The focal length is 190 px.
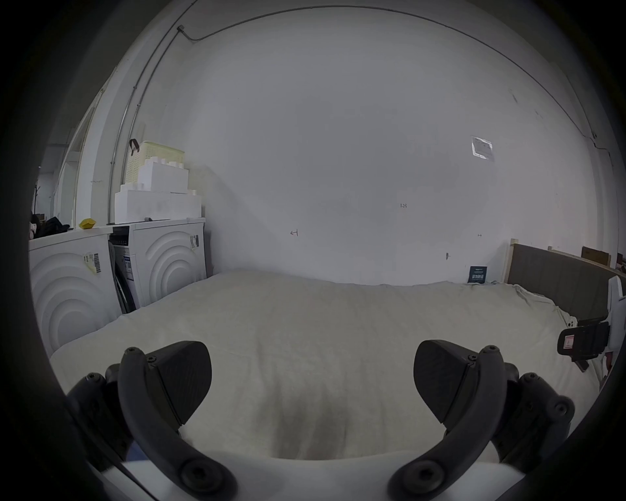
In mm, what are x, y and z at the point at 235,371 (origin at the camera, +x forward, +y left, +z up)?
(338, 175, -273)

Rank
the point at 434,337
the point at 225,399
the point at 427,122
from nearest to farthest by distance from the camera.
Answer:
the point at 225,399
the point at 434,337
the point at 427,122

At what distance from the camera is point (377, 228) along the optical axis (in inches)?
40.14

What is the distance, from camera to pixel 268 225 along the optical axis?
1110 mm

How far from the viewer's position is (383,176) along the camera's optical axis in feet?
3.175

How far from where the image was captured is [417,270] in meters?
1.014

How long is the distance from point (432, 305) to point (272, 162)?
1.156 meters

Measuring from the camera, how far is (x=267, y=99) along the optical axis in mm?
975

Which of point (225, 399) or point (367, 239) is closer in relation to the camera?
point (225, 399)

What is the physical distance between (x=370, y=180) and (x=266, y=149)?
0.661 meters

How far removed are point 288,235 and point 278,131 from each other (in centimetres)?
67.1

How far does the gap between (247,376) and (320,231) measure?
85.4 centimetres

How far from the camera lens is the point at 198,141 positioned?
43.00 inches

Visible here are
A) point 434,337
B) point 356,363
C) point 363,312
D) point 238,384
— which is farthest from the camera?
point 363,312

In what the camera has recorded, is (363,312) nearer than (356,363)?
No

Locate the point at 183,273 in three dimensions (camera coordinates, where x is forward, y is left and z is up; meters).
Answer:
(0.882, 0.734, -0.130)

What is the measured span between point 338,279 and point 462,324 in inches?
28.36

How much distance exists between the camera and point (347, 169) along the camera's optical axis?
99.0 cm

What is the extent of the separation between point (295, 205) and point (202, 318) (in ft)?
2.560

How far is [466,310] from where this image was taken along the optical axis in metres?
0.593

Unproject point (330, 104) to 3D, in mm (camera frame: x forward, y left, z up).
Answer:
(930, -109, 916)

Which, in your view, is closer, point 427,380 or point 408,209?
point 427,380

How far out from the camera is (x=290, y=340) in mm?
476
